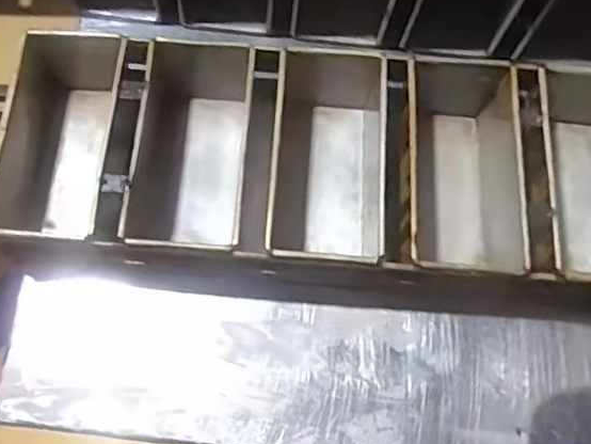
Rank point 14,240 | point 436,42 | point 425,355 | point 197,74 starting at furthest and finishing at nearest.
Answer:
point 436,42 > point 197,74 > point 425,355 > point 14,240

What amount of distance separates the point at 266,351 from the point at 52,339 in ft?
0.670

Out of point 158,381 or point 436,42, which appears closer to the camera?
point 158,381

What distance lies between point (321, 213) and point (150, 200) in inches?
7.08

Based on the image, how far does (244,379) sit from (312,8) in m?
0.445

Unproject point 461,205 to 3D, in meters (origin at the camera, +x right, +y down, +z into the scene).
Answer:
(0.169, -0.016, 0.656)

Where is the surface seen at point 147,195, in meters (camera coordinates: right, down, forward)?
(-0.156, -0.027, 0.651)

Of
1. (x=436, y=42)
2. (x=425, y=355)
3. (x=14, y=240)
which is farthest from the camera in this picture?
(x=436, y=42)

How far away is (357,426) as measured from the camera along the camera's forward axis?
1.873ft

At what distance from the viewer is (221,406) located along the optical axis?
1.882 ft

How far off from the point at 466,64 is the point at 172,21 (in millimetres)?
315

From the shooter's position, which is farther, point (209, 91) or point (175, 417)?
point (209, 91)

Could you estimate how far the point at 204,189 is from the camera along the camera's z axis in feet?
2.120

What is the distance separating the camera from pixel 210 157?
0.659 metres

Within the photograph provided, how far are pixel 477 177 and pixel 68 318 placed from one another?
1.430ft

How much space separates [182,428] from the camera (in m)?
0.563

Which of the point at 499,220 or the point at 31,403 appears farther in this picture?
the point at 499,220

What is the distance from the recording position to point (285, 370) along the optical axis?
58.8 cm

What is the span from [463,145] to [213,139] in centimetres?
26.2

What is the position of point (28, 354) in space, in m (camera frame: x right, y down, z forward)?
(-0.254, 0.126, 0.572)

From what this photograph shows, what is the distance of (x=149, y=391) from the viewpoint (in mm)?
572

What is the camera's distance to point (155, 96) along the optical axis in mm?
646

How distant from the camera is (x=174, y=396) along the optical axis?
57.2 cm
